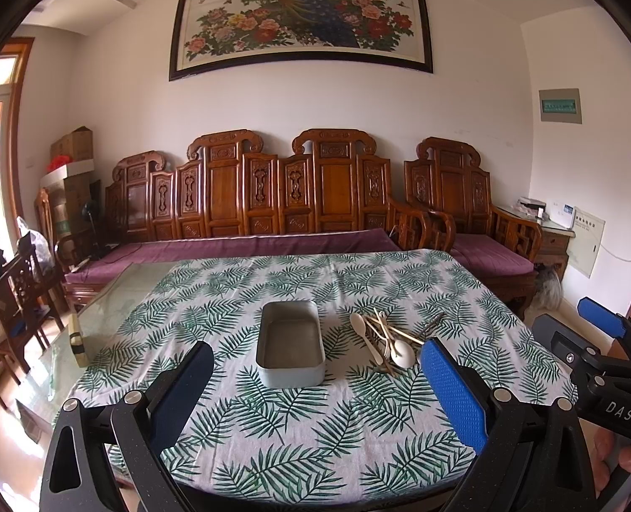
proximity winner the point at 475,352 vs the point at 401,229:
the point at 475,352
estimated 3D distance, the point at 401,229 to the point at 239,79:
1.38m
depth difference (the point at 347,137 farther than the point at 392,315):
0.86m
depth of the point at 239,79:
1.34m
sensor-to-point at 486,344 distance:
0.48m
camera range to the point at 358,239:
1.41m
measured distance the point at 392,315 to the point at 475,352:
0.23m
